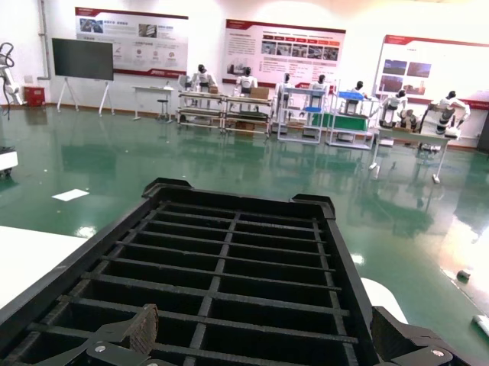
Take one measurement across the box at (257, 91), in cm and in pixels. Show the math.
Physical size ≈ 38.2 cm
Endpoints: (250, 91), (268, 93)
Size in pixels = √((268 - 250)² + (93 - 91)²) = 18 px
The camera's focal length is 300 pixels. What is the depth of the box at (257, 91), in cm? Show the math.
Distance = focal length · physical size / size in pixels = 300 · 38.2 / 18 = 636.7 cm
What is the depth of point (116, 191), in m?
2.806
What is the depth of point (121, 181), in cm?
305.7
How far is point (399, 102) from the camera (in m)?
5.653
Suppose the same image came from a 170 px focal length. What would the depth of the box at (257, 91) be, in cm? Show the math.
Distance = focal length · physical size / size in pixels = 170 · 38.2 / 18 = 360.8 cm
